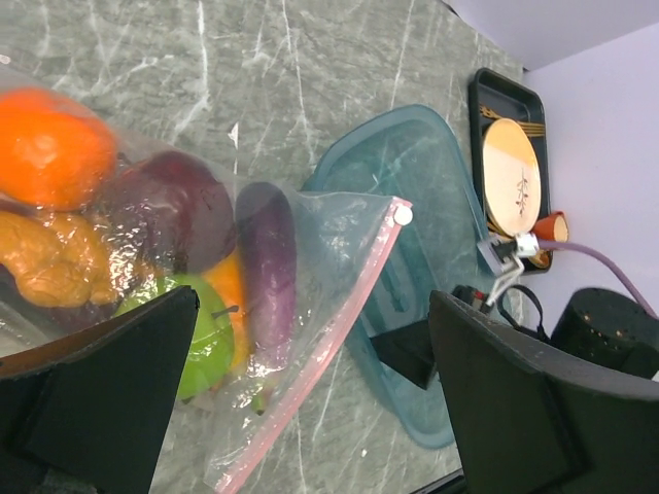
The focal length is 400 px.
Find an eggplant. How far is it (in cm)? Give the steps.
Location: (264, 215)
Edges: (261, 183), (278, 373)
Size in the image = sqrt((278 - 261)**2 + (373 - 183)**2) = 191 px
Physical size ~ 14.6 cm
Depth = focal length * physical size / size in the image = 400 * 14.6 / 191 = 30.6 cm
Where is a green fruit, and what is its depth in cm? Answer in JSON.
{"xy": [211, 347], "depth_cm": 25.0}
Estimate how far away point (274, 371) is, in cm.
29.5
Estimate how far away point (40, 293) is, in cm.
22.7
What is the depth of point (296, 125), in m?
0.437
